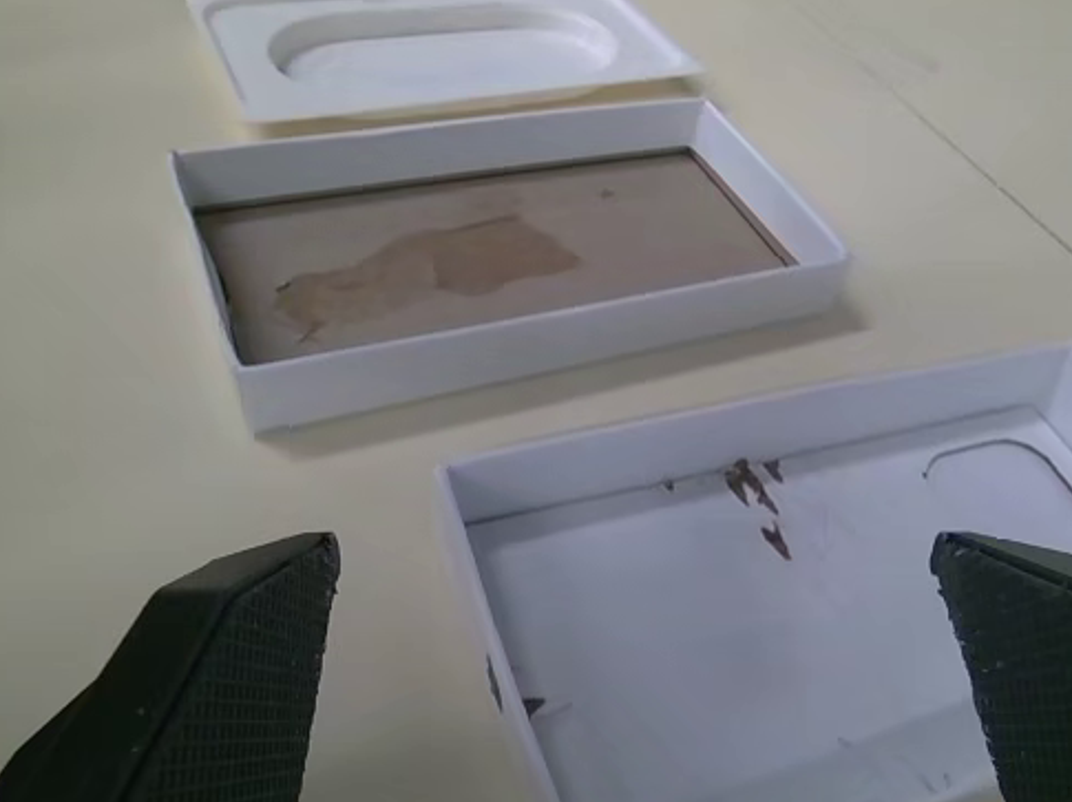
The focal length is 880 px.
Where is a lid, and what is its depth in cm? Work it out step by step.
Location: (427, 45)
Opposite edges: (223, 59), (659, 31)
Span in the image = sqrt((659 - 223)^2 + (59 - 31)^2) = 437 px
Real span: about 17.2 cm
Distance from the camera = focal length * real span / span in the image = 880 * 17.2 / 437 = 34.6 cm
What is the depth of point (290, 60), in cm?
32.5
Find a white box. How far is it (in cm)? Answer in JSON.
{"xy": [757, 714], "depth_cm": 18.0}
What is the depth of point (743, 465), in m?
0.221
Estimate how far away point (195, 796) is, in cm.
6.6
